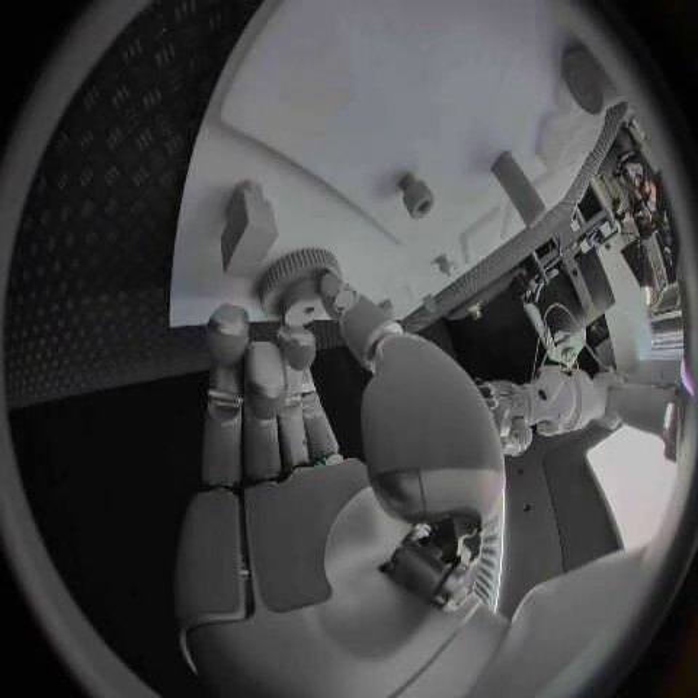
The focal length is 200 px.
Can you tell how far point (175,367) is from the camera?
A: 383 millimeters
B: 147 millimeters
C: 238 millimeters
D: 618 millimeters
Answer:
B
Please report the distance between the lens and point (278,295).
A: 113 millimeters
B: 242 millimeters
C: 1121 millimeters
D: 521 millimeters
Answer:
A
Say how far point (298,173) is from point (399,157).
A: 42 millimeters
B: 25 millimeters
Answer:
A
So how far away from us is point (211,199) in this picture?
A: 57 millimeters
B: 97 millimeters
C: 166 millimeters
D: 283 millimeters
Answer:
A
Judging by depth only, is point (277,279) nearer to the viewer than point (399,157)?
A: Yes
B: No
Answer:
B
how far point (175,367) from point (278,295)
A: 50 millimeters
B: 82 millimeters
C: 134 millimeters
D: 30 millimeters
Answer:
C
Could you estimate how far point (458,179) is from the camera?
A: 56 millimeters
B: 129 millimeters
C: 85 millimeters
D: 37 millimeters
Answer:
C
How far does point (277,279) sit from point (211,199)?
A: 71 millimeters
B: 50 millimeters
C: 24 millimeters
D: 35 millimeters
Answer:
B
